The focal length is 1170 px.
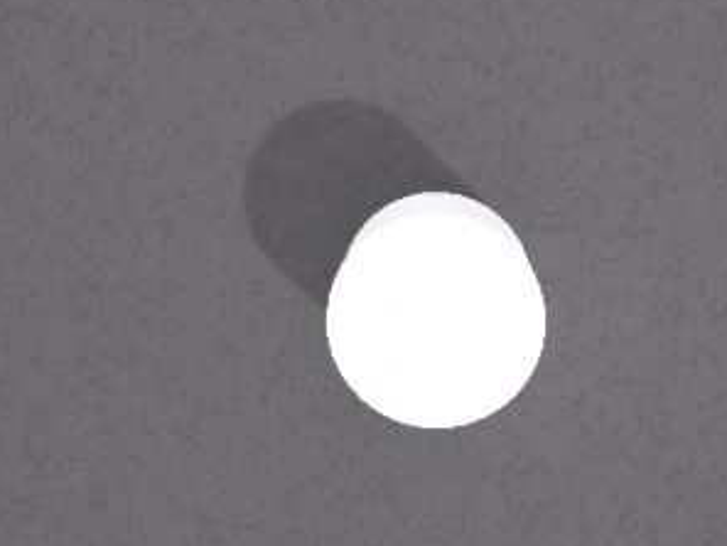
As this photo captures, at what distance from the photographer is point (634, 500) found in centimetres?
27.6

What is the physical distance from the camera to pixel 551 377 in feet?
0.891

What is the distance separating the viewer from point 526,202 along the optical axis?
0.264 m

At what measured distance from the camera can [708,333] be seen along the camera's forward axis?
0.267m

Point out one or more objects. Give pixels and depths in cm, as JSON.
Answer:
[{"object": "cylinder", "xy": [435, 311], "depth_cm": 23.4}]

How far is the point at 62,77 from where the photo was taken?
265 millimetres

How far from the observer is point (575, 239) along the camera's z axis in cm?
26.5

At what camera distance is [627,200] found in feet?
0.862
